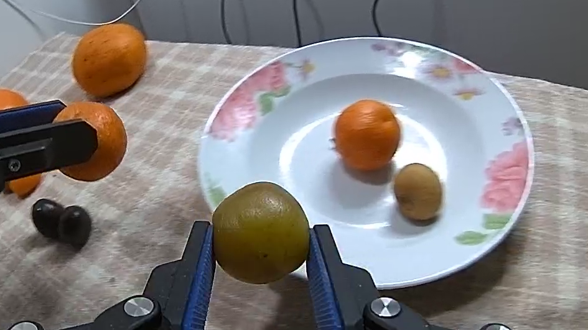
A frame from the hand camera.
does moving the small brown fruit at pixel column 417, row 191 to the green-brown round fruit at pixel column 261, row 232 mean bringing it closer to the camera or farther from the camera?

closer

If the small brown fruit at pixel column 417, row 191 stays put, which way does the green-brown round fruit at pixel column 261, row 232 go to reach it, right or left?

right

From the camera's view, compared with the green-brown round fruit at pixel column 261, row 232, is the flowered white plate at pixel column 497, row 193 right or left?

right

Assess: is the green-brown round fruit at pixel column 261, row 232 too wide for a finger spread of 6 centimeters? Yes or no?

no

